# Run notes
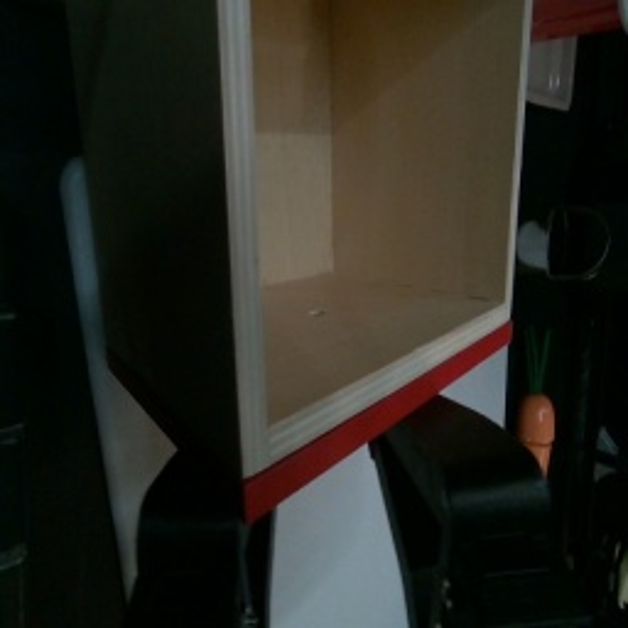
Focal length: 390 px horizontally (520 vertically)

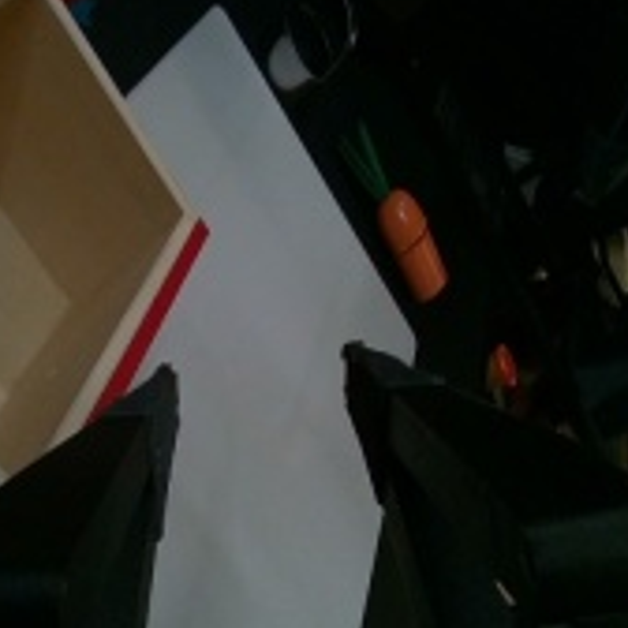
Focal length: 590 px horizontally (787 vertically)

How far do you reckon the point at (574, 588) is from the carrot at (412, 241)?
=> 548 mm.
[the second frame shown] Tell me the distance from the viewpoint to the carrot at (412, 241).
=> 613 mm.
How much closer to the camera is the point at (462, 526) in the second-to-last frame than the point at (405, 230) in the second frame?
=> 539 mm.
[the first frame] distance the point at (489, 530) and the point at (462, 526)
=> 5 mm.
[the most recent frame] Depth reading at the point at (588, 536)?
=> 77 mm.
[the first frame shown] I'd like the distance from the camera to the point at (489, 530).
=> 71 mm.
